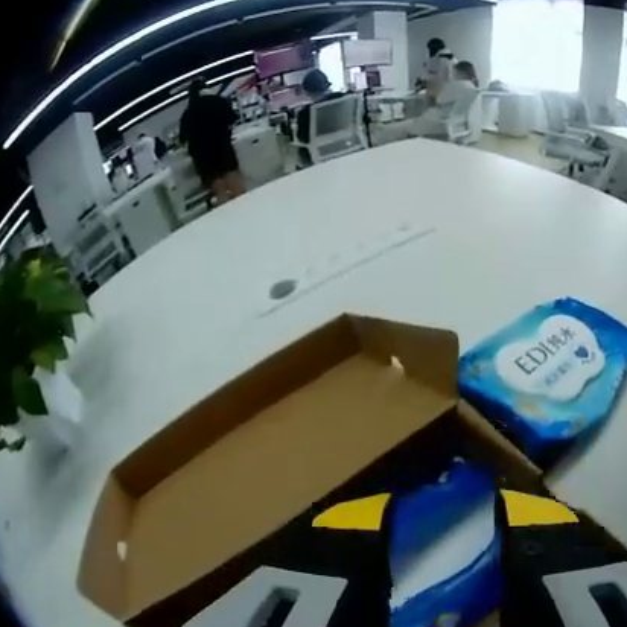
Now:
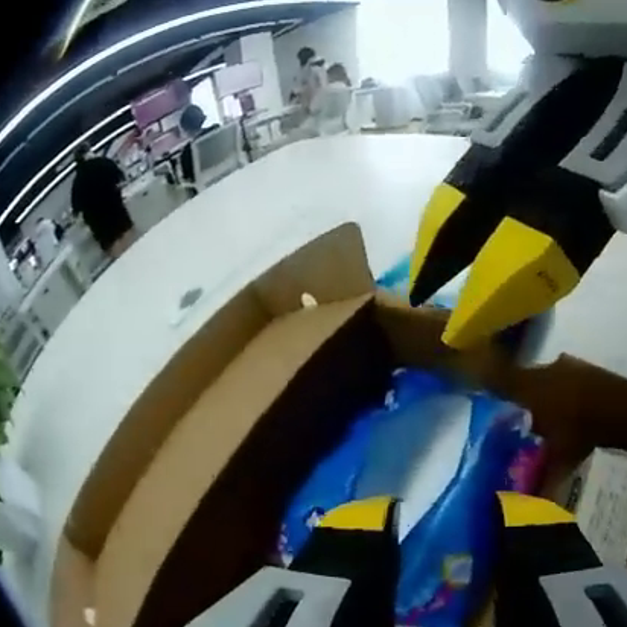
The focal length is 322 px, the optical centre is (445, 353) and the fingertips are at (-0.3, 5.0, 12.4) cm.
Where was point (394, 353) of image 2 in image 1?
[459, 447]
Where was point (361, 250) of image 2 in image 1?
[454, 360]
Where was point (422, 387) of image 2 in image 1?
[470, 480]
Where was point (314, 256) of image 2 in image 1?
[411, 336]
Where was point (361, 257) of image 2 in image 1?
[452, 366]
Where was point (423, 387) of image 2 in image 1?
[471, 480]
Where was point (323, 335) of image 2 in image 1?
[404, 429]
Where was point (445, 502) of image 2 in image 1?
[455, 580]
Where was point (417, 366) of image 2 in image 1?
[473, 461]
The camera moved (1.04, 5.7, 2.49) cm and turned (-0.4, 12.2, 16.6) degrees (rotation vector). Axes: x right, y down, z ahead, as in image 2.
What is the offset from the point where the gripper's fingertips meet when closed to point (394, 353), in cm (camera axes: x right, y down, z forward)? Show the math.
Match in image 1: (459, 447)
Lens distortion: small
Without the rotation = (459, 447) rotated by (0.4, -12.2, -16.6) degrees = (417, 447)
Parallax in y = 447 - 353 = 94 px
Pixels from centre = 447 - 353 = 94 px
Depth = (focal length * move down - pixels from centre * move ahead) / parallax = (322 * 5.7 - 94 * 2.49) / 94 = (1835.4 - 234.06) / 94 = 1601.34 / 94 = 17.0 cm
Right of the camera = (x - centre x) * depth / focal length = (394 - 445) * 17.0 / 322 = -2.7 cm
Down from the camera = (y - centre y) * depth / focal length = (353 - 353) * 17.0 / 322 = 0.0 cm
Offset = (right, down, depth) - fingertips = (-2.7, 0.0, 17.0) - (-0.3, 5.0, 12.4) = (-2.4, -5.0, 4.6) cm
Would closing now pinch that exact spot? no
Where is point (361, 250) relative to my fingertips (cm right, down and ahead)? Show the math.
Match in image 1: (454, 360)
Lens distortion: small
Without the rotation = (454, 360) rotated by (0.4, -12.2, -16.6) degrees = (387, 365)
Parallax in y = 365 - 250 = 115 px
Pixels from centre = 365 - 353 = 12 px
Depth = (focal length * move down - pixels from centre * move ahead) / parallax = (322 * 5.7 - 12 * 2.49) / 115 = (1835.4 - 29.88) / 115 = 1805.52 / 115 = 15.7 cm
Right of the camera ≈ -4.4 cm
Down from the camera ≈ -5.3 cm
Offset = (right, down, depth) - fingertips = (-4.4, -5.3, 15.7) - (-0.3, 5.0, 12.4) = (-4.1, -10.3, 3.3) cm
Would closing now pinch that exact spot? no
